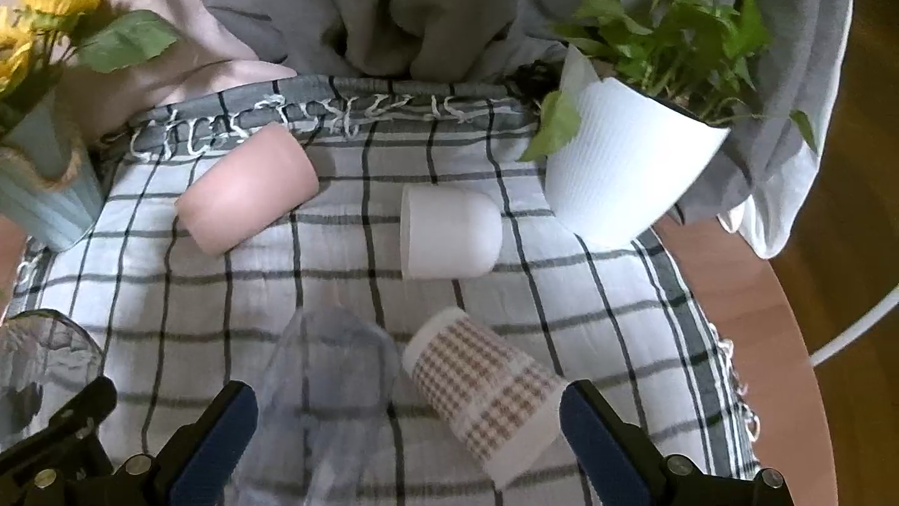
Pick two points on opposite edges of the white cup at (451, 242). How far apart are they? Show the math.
Actual size ≈ 6.1 cm
Edge pixels: (451, 187), (451, 278)
Size in the image = 278 − 187 = 91 px
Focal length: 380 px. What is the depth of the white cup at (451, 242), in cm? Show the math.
Depth = focal length × actual size / size in the image = 380 × 6.1 / 91 = 25.5 cm
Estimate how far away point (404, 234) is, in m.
0.270
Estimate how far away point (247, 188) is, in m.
0.265
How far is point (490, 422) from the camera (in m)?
0.177
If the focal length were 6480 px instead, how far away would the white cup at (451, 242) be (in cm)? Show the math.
Depth = focal length × actual size / size in the image = 6480 × 6.1 / 91 = 434.4 cm
